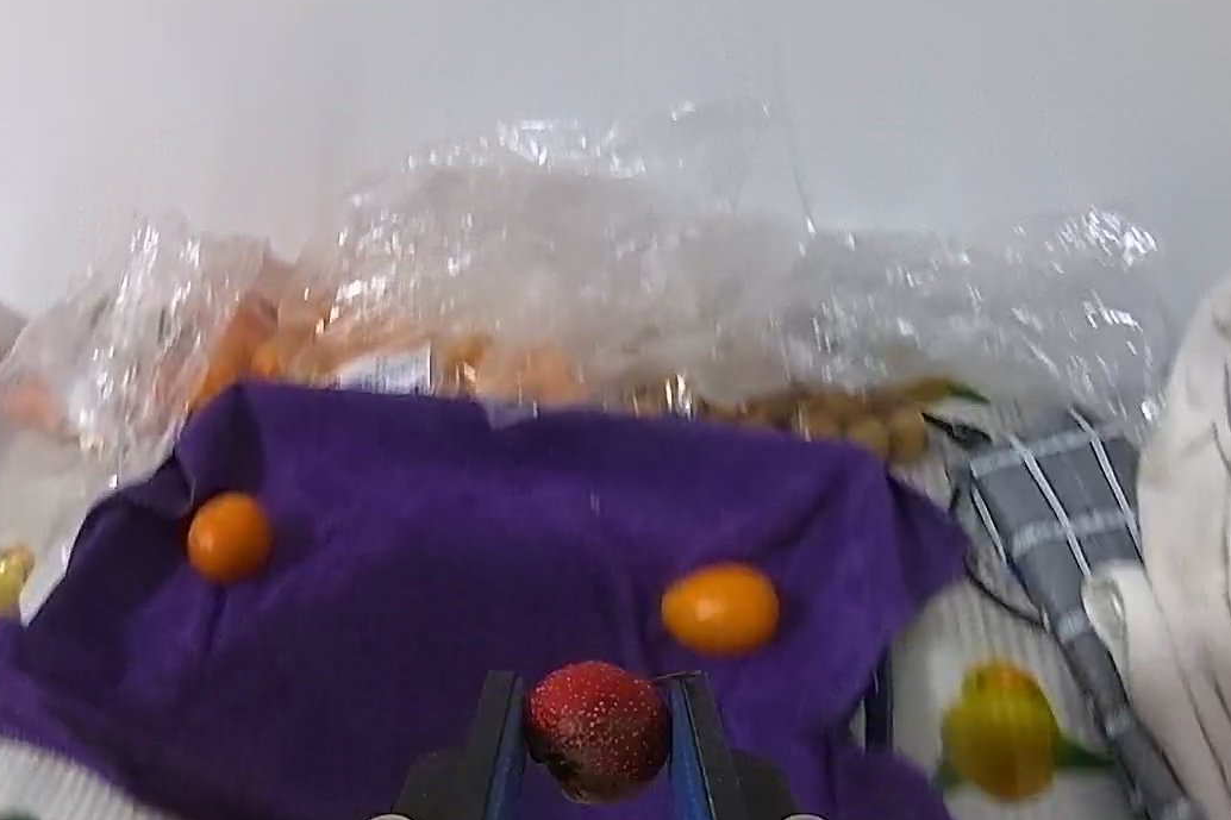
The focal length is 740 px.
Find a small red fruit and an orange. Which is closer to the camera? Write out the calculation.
Small red fruit: at (597, 721), depth ≈ 10.9 cm
Orange: at (723, 609), depth ≈ 25.3 cm
Compare the depths: 10.9 < 25.3
Answer: small red fruit
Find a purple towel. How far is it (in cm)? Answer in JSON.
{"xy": [445, 544], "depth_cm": 31.5}
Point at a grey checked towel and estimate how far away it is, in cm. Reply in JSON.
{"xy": [1054, 501], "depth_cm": 26.8}
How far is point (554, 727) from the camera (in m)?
0.11
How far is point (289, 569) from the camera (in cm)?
30.6
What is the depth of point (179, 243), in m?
0.37
